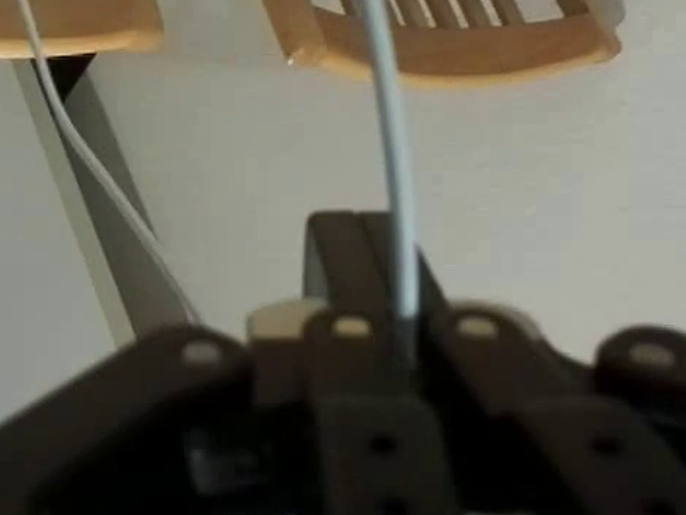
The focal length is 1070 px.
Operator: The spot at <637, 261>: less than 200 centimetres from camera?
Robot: yes
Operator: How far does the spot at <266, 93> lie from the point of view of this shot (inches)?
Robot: 66.6 inches
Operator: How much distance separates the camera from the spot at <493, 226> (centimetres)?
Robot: 143.8 centimetres
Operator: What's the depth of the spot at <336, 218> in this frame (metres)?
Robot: 0.166 metres
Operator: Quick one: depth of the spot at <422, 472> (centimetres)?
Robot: 9.8 centimetres
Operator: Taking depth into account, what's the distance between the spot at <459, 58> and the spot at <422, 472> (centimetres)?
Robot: 98.5 centimetres
